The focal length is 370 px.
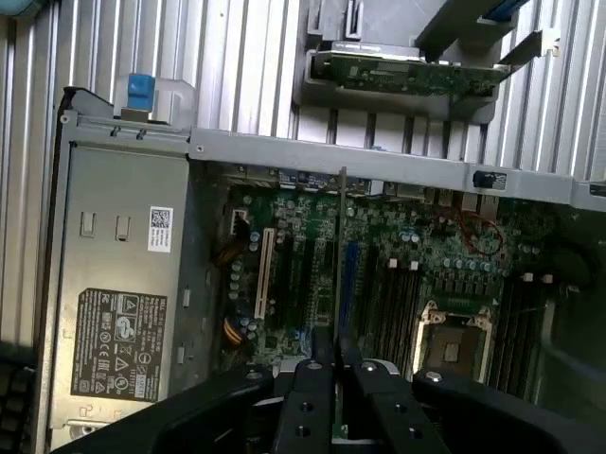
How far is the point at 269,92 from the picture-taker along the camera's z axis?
37.4 cm

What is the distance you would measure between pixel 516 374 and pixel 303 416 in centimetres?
39.1

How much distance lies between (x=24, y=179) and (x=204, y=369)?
259 millimetres

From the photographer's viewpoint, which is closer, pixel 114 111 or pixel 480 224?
pixel 114 111

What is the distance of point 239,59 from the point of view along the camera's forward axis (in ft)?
1.212

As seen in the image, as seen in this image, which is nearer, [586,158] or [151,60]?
[151,60]

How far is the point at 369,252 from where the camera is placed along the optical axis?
362mm

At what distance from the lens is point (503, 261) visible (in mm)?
375

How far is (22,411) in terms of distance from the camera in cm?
35.2

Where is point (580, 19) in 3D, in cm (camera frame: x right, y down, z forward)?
(29.3, -22.3, 38.8)

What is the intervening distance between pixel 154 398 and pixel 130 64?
0.310 metres

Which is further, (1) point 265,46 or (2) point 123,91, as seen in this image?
(1) point 265,46

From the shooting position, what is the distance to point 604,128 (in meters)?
0.394

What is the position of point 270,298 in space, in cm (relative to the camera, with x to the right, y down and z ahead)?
(-3.1, 6.6, 36.6)

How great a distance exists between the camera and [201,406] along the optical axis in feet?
0.283

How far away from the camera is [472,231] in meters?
0.372

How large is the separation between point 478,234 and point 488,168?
17.4 cm

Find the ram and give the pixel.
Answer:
[339,247]
